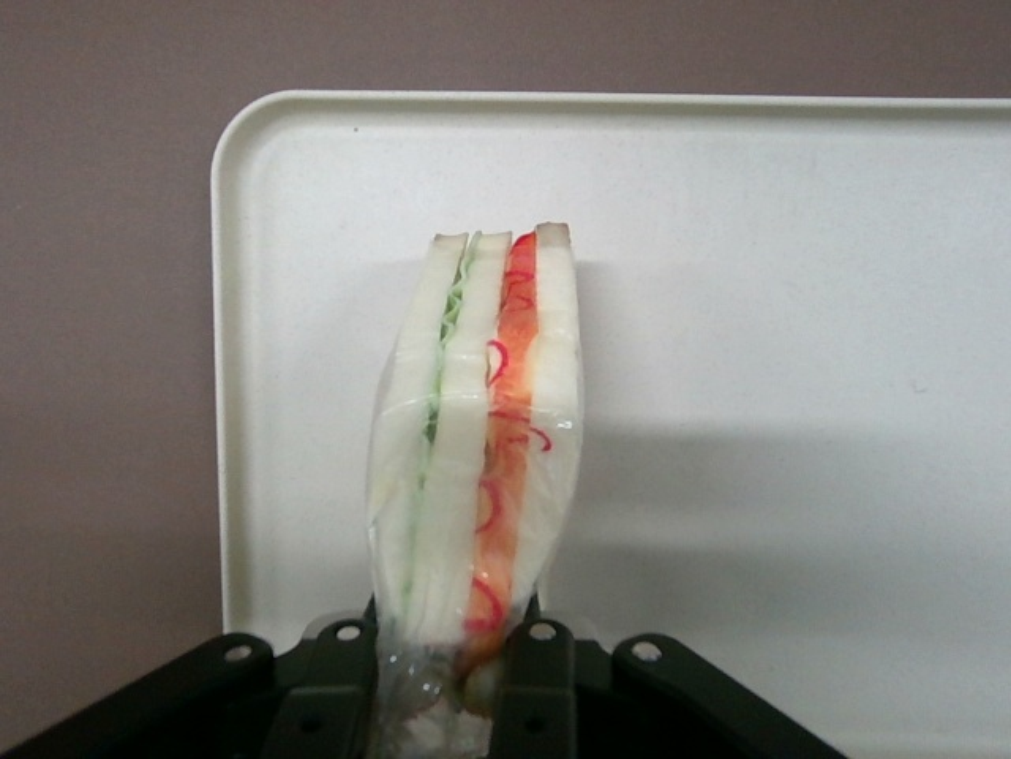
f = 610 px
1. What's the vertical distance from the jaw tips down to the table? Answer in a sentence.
The tips are 0.096 metres up.
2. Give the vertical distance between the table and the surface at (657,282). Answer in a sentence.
It's 0.000 metres up.
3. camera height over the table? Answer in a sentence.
It's 0.253 metres up.
